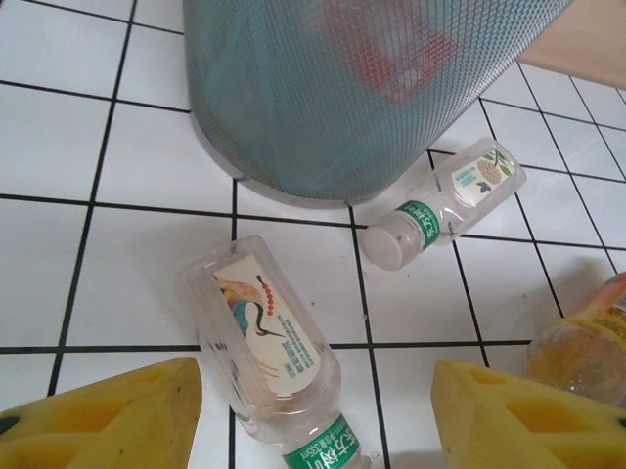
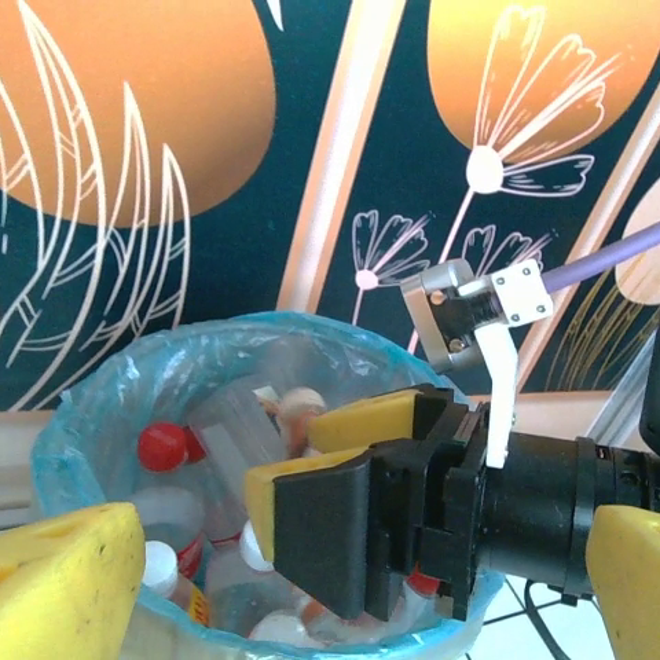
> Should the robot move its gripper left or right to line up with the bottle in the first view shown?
right
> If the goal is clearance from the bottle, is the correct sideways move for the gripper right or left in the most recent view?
right
